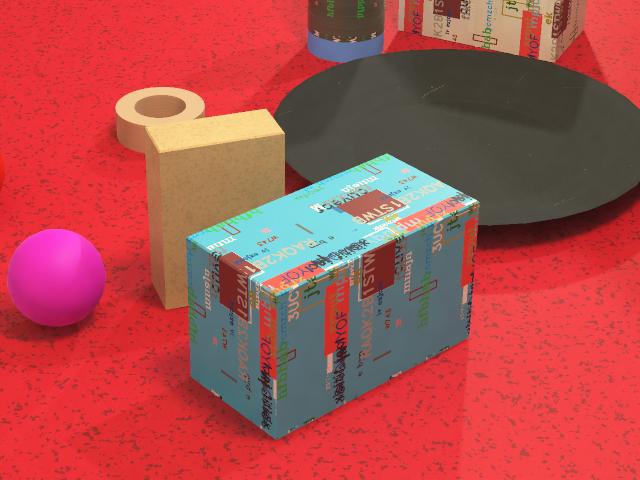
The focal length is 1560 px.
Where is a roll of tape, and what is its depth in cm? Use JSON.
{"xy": [154, 112], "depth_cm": 98.3}
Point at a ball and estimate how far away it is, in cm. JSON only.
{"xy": [56, 277], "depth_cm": 76.1}
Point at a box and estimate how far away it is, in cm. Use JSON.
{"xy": [205, 184], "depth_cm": 77.5}
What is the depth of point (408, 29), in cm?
111.1
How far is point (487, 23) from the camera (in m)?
1.080
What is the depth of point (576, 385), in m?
0.755
